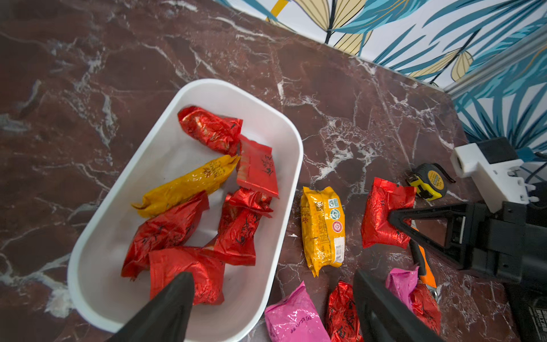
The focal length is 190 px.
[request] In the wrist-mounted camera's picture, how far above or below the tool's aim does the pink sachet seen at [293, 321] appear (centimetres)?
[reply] 14.3 down
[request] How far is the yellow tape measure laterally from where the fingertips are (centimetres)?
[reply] 31.8 to the right
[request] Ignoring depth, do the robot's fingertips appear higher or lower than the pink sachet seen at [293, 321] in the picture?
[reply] higher
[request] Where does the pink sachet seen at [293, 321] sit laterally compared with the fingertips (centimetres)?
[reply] 2.2 to the right
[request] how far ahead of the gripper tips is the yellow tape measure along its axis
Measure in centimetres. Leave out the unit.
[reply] 28.2
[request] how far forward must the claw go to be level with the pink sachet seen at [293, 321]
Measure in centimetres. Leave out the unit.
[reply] 5.4
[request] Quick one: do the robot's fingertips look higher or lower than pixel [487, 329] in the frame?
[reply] higher
